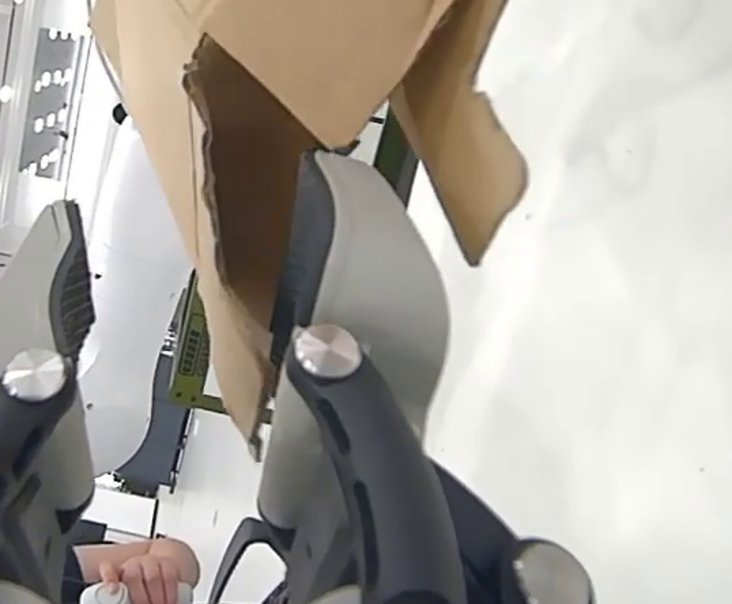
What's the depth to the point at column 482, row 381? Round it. It's roughly 0.47 m from the lens.
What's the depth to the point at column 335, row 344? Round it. It's roughly 0.09 m from the lens.
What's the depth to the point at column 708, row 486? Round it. It's roughly 0.29 m from the lens.
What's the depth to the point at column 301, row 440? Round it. It's roughly 0.09 m from the lens.
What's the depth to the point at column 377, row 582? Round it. It's roughly 0.07 m from the lens.
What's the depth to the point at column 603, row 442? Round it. It's roughly 0.35 m from the lens.
